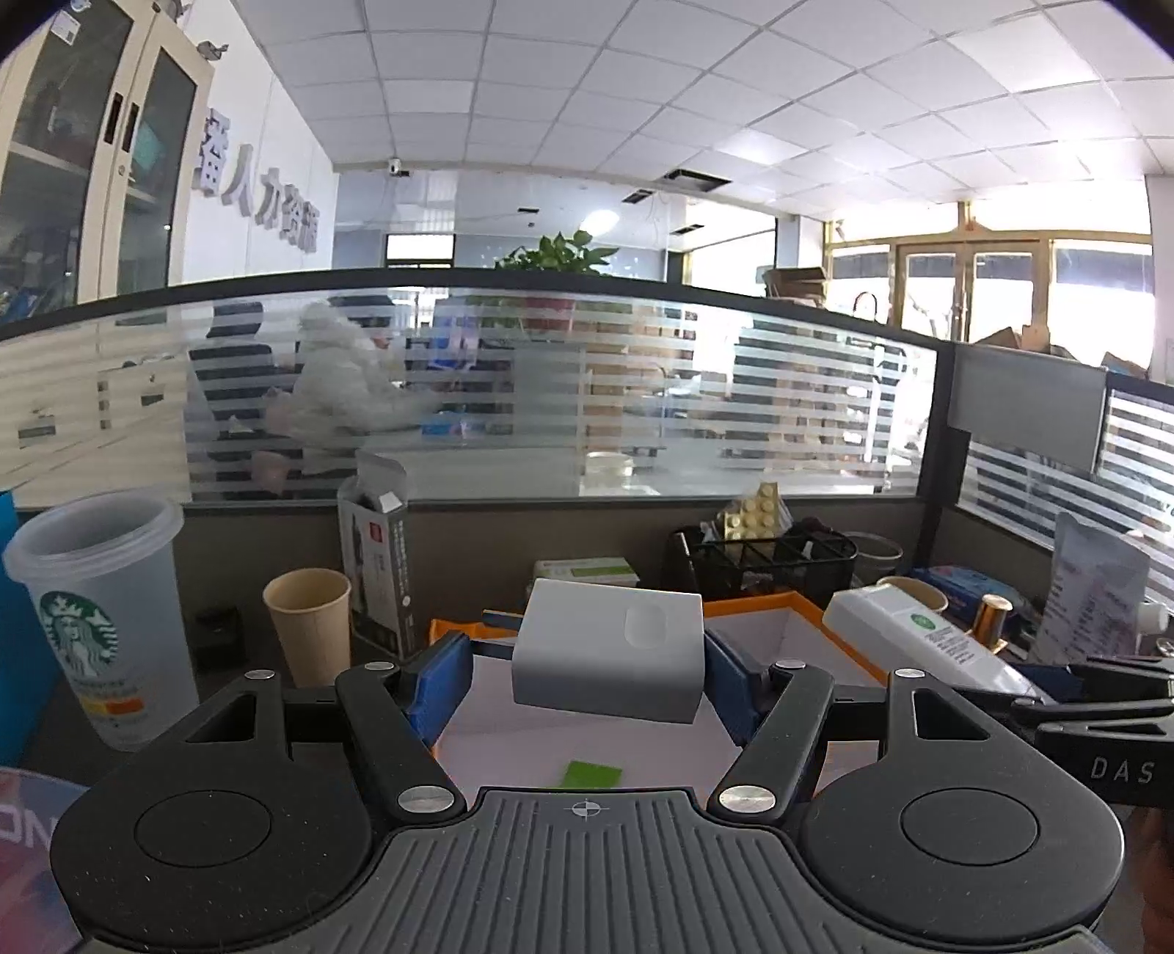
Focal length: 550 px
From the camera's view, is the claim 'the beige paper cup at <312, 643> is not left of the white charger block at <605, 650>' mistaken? Yes.
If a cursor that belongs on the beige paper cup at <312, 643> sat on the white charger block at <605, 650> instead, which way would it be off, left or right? Right.
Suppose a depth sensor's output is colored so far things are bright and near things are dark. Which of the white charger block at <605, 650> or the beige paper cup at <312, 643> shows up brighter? The beige paper cup.
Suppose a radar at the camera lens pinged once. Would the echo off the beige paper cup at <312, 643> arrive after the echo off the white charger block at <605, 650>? Yes.
